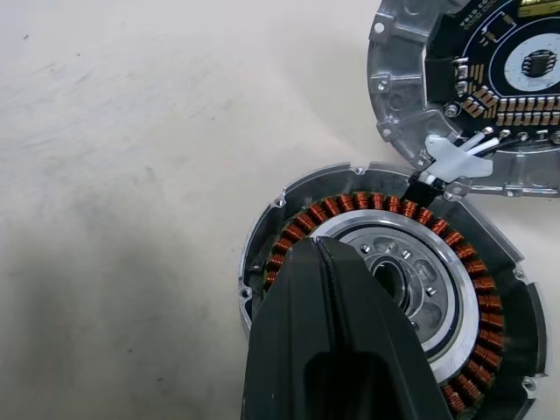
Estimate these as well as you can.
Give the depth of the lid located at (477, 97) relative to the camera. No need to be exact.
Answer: 0.11m
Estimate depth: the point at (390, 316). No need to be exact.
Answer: 0.06m
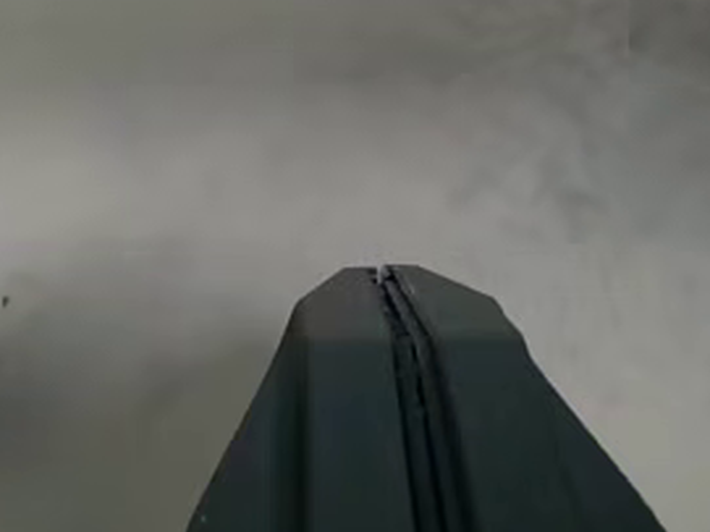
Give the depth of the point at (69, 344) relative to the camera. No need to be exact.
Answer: 0.14m
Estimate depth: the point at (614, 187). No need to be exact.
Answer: 0.18m
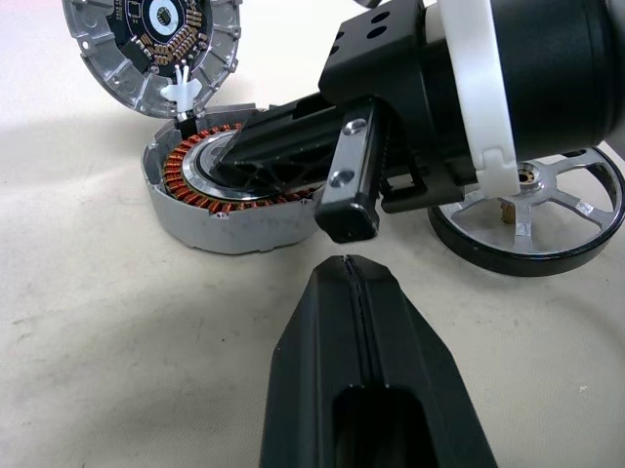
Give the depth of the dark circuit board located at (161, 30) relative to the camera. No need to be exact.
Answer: 0.18m
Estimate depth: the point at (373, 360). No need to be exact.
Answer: 0.06m
